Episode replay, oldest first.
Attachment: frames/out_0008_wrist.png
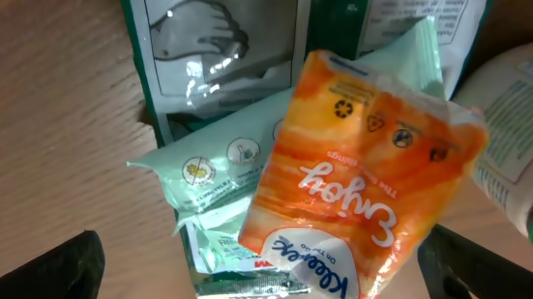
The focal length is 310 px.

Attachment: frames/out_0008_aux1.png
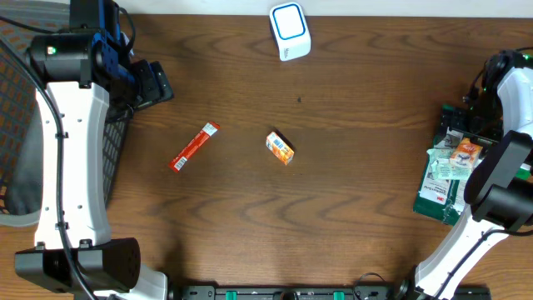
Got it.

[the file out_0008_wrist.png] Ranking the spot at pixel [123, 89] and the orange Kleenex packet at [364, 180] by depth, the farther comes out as the spot at pixel [123, 89].
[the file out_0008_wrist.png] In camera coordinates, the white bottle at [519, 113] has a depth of 116 millimetres.
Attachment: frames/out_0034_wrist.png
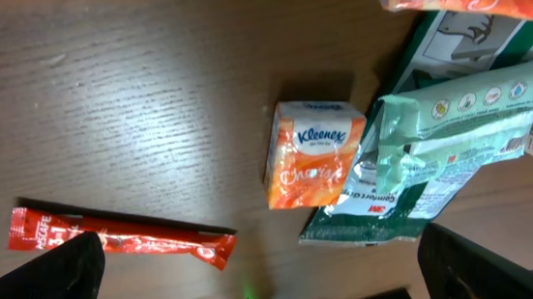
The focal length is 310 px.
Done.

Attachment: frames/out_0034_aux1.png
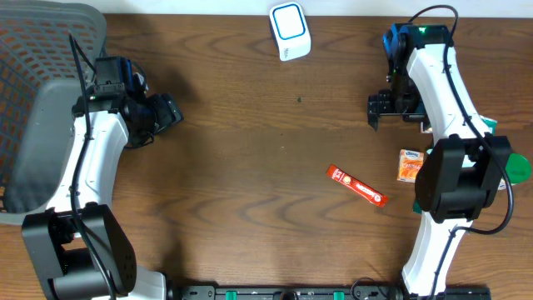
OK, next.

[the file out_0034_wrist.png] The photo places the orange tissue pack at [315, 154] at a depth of 193 millimetres.
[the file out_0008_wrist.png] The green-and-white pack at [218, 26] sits 106 millimetres from the camera.
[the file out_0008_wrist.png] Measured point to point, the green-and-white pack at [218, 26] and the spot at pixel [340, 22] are 42 millimetres apart.
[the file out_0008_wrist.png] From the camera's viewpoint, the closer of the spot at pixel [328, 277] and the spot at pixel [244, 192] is the spot at pixel [328, 277].
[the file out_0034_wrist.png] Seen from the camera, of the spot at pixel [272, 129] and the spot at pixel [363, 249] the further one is the spot at pixel [363, 249].
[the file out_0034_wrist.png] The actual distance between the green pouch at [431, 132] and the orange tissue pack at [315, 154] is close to 73 millimetres.
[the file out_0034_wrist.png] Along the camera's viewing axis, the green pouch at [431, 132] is 196 millimetres out.
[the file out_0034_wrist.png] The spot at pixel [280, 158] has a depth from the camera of 192 millimetres.
